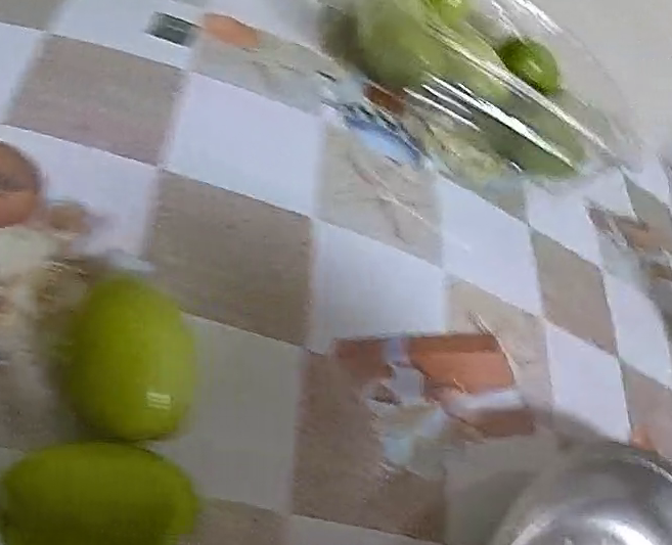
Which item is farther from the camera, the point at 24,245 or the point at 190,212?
the point at 190,212

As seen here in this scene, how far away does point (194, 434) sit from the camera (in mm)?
194

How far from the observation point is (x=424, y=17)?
33.0cm

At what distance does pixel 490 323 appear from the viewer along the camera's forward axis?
29.2cm

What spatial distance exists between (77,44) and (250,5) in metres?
0.114

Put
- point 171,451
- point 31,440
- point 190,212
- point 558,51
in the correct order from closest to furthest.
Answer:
1. point 31,440
2. point 171,451
3. point 190,212
4. point 558,51

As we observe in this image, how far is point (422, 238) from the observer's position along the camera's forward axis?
29.6 cm

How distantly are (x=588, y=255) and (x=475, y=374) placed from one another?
155 mm

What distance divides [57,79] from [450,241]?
194 millimetres

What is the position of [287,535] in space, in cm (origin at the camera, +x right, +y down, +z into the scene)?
(-1.4, 8.5, 19.2)

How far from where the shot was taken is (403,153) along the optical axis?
32.2cm

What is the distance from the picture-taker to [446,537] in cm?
22.2

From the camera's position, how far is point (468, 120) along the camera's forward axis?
358 millimetres

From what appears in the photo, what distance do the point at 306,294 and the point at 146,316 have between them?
3.38 inches

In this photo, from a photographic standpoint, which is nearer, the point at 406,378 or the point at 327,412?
the point at 327,412

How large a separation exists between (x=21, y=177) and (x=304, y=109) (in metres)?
0.141

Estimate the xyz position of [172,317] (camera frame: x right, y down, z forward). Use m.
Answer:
(-0.046, 0.012, 0.174)

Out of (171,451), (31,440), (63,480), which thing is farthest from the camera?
(171,451)

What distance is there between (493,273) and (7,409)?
233 millimetres

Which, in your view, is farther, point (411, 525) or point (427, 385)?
point (427, 385)

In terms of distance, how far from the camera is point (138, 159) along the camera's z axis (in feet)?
0.785

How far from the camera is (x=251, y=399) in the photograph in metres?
0.210

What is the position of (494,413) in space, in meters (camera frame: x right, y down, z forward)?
(0.071, 0.058, 0.265)
